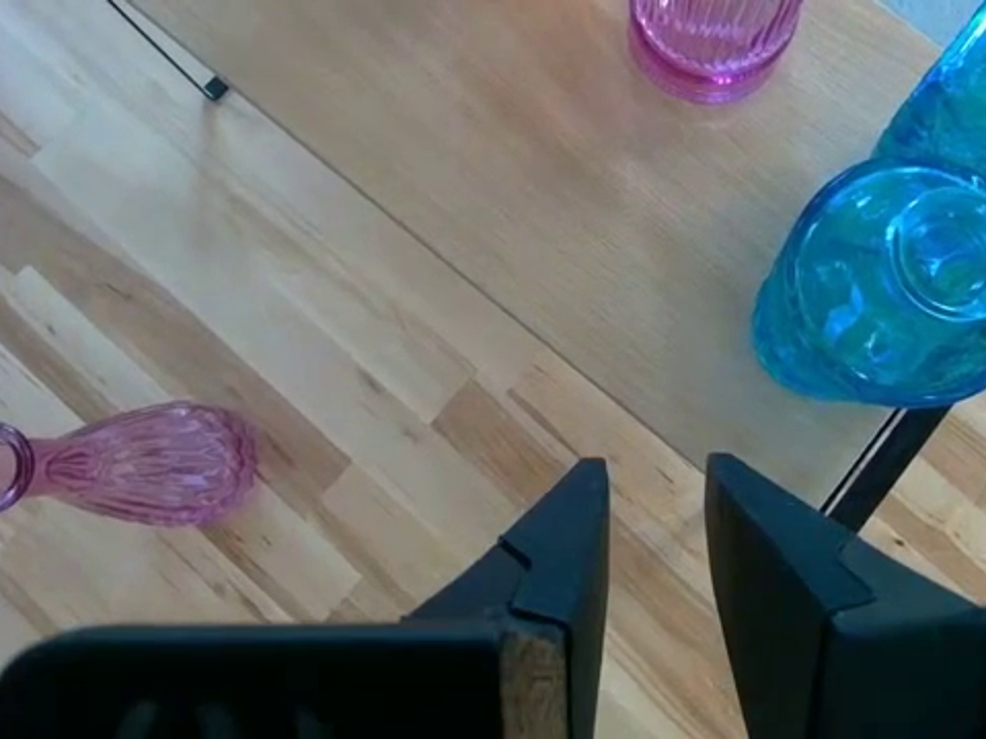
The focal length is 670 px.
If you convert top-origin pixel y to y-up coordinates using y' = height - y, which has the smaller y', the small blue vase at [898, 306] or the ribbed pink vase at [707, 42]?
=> the small blue vase
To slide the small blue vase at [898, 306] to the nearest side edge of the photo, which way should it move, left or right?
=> right
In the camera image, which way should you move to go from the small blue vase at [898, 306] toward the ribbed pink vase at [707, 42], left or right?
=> left
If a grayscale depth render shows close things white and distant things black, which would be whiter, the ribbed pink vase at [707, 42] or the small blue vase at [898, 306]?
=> the small blue vase
